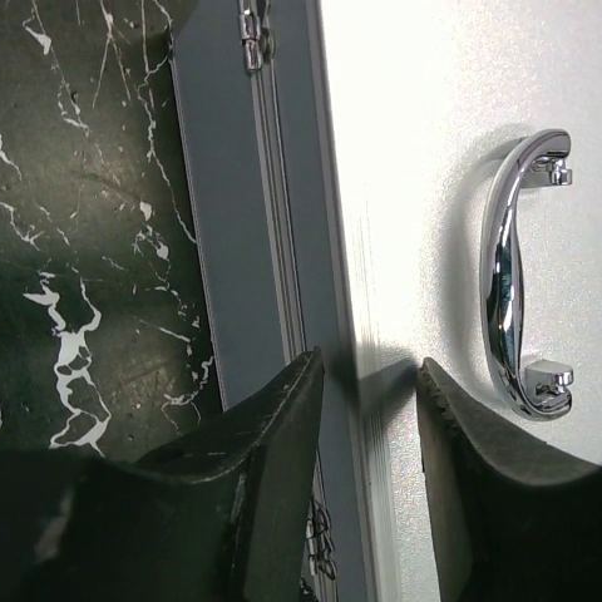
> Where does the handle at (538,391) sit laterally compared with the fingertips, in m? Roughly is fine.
right: 0.06 meters
